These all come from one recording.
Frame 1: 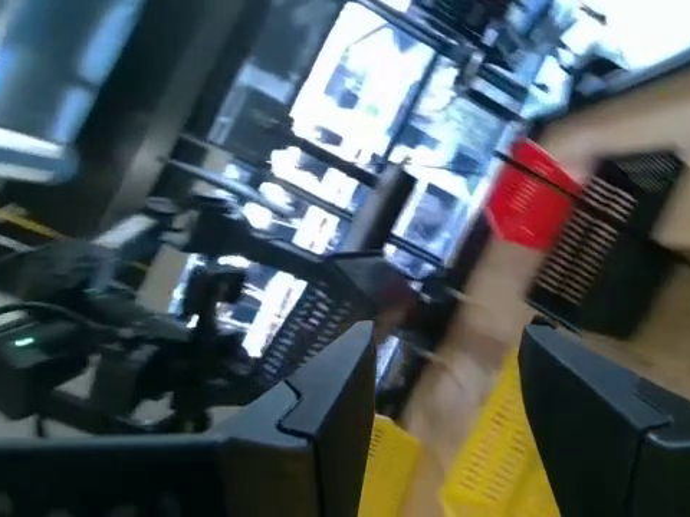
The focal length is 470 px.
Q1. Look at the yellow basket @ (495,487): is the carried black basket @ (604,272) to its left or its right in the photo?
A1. right

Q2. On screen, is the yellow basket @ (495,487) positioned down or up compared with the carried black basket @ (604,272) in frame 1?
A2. down

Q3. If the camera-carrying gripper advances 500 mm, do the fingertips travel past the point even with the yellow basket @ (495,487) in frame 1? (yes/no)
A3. Yes

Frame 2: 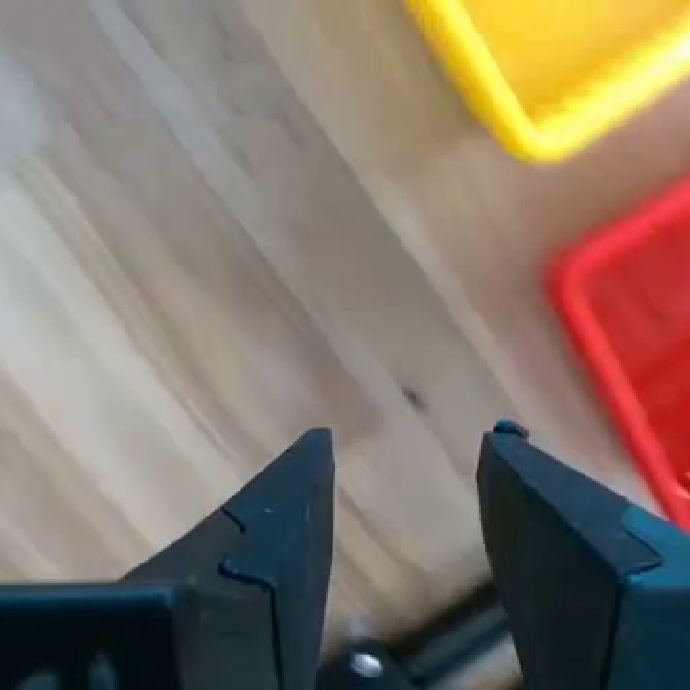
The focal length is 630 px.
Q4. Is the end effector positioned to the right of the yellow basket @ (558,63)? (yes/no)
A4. No

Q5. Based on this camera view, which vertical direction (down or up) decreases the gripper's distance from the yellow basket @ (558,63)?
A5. up

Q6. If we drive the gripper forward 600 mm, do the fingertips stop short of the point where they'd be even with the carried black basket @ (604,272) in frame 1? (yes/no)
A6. No

